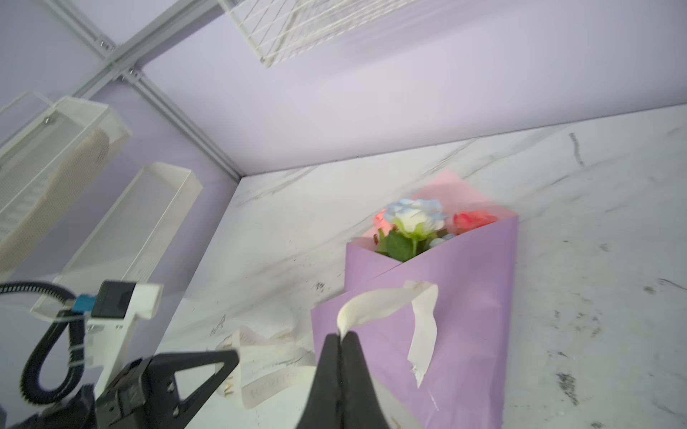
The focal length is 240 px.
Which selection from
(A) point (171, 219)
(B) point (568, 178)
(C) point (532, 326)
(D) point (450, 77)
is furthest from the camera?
(A) point (171, 219)

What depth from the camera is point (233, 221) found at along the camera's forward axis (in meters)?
0.702

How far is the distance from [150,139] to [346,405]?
0.771 metres

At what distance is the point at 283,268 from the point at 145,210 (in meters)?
0.364

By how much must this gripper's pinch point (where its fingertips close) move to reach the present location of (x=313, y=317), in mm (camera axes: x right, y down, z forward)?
(-42, 124, 311)

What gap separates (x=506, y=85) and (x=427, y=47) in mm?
152

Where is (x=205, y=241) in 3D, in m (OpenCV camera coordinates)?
(-0.402, 0.096, 0.725)

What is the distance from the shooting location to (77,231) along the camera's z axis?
492mm

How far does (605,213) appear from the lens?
13.03 inches

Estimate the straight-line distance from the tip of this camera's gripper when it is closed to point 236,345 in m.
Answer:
0.235

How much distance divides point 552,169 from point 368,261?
331 mm

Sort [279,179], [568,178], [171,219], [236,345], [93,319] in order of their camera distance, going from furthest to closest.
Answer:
[279,179] → [171,219] → [568,178] → [236,345] → [93,319]

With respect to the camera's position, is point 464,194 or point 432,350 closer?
point 432,350

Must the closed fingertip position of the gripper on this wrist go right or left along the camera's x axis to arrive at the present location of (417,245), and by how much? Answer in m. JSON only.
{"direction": "right", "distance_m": 0.121}

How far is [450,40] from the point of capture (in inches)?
15.16

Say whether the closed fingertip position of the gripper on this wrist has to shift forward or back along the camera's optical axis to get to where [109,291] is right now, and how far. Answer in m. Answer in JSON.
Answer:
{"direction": "forward", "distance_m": 0.126}

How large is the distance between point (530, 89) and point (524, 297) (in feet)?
1.062

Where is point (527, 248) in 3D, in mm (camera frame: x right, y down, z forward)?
(274, 56, 349)

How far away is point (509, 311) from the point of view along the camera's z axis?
0.949ft

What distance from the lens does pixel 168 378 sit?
22.5 cm

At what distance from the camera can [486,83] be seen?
42.0cm

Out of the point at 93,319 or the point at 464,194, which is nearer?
the point at 93,319

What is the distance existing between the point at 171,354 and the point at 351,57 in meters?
0.488

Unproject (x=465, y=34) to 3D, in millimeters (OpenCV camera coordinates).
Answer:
(196, -252, 374)

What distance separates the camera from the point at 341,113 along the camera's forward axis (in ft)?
1.784

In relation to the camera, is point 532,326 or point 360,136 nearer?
point 532,326

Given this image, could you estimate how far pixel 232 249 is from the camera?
63.9 cm
